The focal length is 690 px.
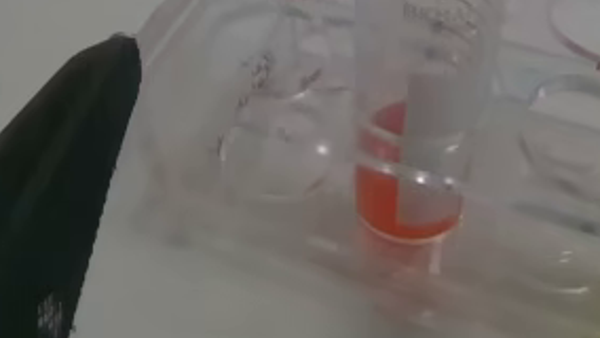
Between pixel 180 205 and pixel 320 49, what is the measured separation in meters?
0.08

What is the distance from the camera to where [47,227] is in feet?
0.29

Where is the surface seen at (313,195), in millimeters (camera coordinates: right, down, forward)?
(4, 7, 206)

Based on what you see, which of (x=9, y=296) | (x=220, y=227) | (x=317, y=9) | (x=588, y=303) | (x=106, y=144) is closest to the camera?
(x=9, y=296)

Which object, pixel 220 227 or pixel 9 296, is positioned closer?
pixel 9 296

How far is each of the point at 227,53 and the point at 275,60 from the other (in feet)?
0.06

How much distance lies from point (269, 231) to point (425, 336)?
0.174ft

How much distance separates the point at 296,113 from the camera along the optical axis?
0.23 meters

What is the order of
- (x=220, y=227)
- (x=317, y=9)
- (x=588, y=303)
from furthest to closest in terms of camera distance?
1. (x=317, y=9)
2. (x=220, y=227)
3. (x=588, y=303)

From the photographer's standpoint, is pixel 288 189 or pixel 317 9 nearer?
pixel 288 189

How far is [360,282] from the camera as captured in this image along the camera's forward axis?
193 mm

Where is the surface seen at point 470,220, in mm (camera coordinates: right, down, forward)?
(49, 14, 195)

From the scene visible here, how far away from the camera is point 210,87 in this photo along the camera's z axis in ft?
0.79

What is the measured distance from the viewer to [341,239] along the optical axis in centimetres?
19.9

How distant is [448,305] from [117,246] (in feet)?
0.31

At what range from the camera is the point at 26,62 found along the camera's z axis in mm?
252

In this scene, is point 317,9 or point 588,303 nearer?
point 588,303

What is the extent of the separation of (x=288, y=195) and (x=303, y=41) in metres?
0.07

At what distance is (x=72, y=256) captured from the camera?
96mm

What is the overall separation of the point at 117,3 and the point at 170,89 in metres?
0.06

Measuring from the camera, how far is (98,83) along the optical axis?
105 mm

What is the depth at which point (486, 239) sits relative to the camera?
7.58 inches

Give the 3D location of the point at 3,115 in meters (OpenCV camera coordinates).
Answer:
(-0.100, -0.019, 0.237)
